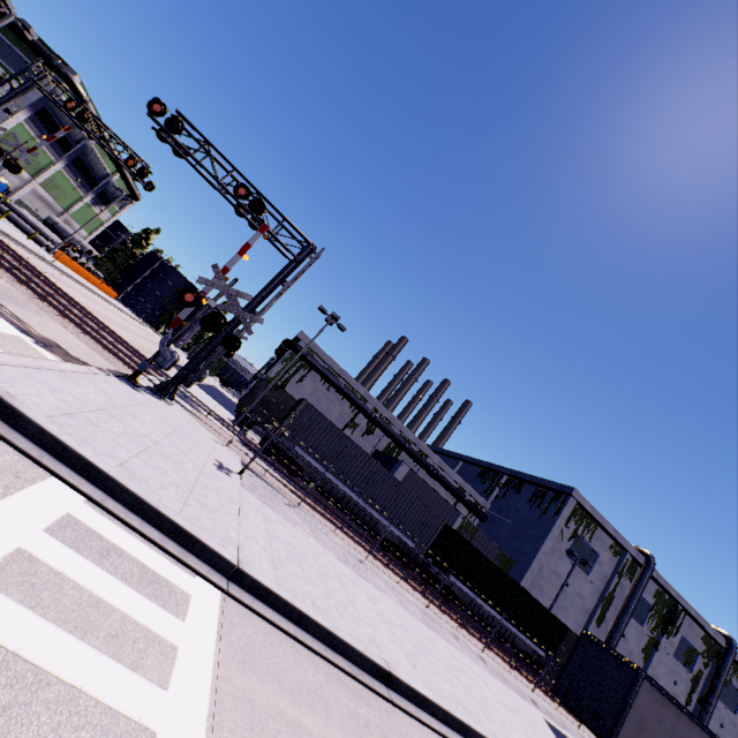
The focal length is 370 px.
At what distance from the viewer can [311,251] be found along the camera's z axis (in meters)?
16.4

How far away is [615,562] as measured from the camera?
3944 cm

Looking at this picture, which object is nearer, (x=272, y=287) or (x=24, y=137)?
(x=272, y=287)

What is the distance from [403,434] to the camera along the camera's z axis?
42.8m

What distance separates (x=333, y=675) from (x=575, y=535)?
133 ft

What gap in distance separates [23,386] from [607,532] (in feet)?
157

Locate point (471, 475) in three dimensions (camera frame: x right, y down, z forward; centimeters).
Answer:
(1454, 1519, 5256)

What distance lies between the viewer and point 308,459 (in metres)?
21.6

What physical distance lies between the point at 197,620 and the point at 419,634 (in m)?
9.17

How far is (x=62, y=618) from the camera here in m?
3.23

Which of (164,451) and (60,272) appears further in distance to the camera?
(60,272)

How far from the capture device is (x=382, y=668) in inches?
269

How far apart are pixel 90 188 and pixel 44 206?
631 centimetres

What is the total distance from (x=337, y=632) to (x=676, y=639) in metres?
56.2

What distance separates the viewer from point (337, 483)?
22.1 meters

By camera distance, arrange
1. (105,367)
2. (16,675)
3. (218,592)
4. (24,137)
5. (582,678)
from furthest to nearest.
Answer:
(24,137) > (582,678) > (105,367) > (218,592) > (16,675)

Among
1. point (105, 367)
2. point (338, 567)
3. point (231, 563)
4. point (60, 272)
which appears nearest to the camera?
point (231, 563)

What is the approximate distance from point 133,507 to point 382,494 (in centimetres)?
1897

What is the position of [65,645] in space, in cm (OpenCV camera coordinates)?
(-250, 227, 303)

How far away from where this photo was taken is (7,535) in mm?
3568

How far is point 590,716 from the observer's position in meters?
13.7

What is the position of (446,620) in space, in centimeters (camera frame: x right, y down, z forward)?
(394, 1276, 1869)
